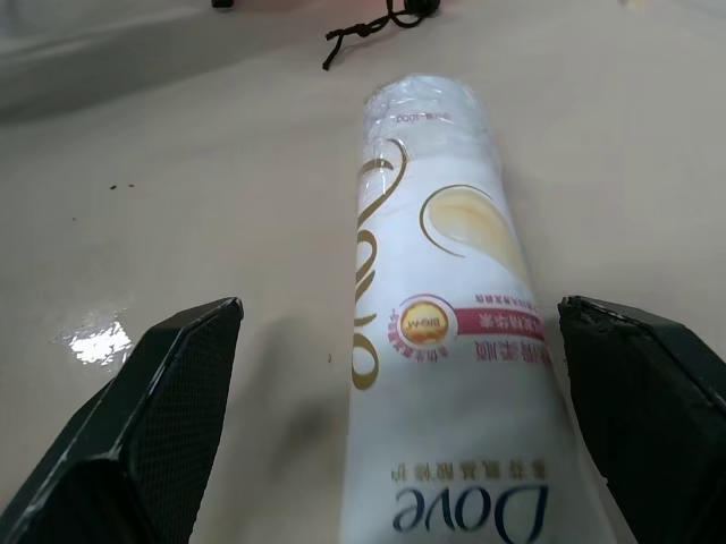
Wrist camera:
Determine the distance from the tube @ (447,329) to pixel (363,253). (Unit: meters) Answer in JSON.
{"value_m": 0.034}
Let me know the depth of the tube @ (447,329). (Unit: meters) Answer in JSON.
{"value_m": 0.091}
Camera distance of pixel (447,262)? (Unit: meters) Answer in JSON.
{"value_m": 0.103}
Pixel (478,154) and pixel (199,422): which one is nearer to the camera? Answer in JSON.
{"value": "pixel (199,422)"}
